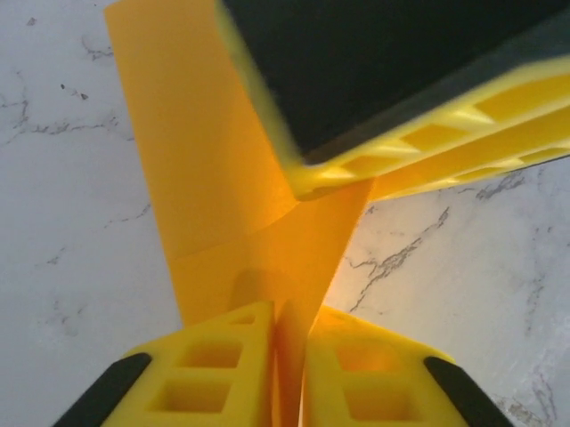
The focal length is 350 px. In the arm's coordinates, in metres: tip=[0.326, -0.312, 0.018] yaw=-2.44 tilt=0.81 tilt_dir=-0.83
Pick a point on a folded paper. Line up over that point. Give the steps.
Folded paper: pixel (205, 178)
Spot straight below the gripper: (287, 320)
Gap right in the image ≈ -0.027 m
Gap up in the image ≈ 0.044 m
Image right, in the arm's axes = (cos(yaw), sin(yaw)) = (cos(-2.44), sin(-2.44)) = (-0.764, -0.645)
Image up, in the arm's axes = (-sin(yaw), cos(yaw)) = (0.645, -0.764)
Move = gap right × image right + gap up × image up = -0.027 × (-0.764, -0.645) + 0.044 × (0.645, -0.764) = (0.049, -0.016) m
Goal = tip + move = (0.326, -0.312) + (0.049, -0.016) = (0.375, -0.328) m
Distance to move = √(0.049² + (-0.016)²) = 0.052 m
Lined up before the move (within 0.02 m)? 0.052 ≥ 0.02, so no
